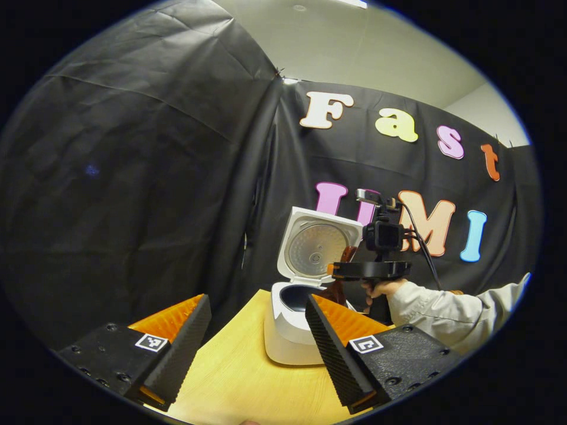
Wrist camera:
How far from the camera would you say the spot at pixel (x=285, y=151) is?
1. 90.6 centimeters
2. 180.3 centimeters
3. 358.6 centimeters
1
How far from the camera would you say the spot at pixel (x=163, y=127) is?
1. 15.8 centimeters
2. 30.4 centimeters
2
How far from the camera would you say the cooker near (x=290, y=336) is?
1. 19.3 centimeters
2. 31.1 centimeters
2
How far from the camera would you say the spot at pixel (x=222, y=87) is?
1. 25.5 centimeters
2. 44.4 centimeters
2
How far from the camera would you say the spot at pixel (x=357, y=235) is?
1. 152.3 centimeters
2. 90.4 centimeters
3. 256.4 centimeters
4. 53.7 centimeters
4
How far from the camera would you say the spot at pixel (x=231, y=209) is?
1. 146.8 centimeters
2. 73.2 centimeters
2
